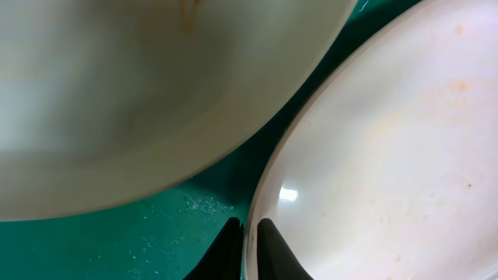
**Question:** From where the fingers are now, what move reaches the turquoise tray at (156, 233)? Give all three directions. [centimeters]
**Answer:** 3.8 left, 0.9 down and 0.7 forward

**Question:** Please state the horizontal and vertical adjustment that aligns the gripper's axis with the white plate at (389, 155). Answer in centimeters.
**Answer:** 5.5 right and 2.4 up

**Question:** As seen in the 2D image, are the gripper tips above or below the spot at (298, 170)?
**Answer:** below

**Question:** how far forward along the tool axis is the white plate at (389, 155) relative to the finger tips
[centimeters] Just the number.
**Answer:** 1.4

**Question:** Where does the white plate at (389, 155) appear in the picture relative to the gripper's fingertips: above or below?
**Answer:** above

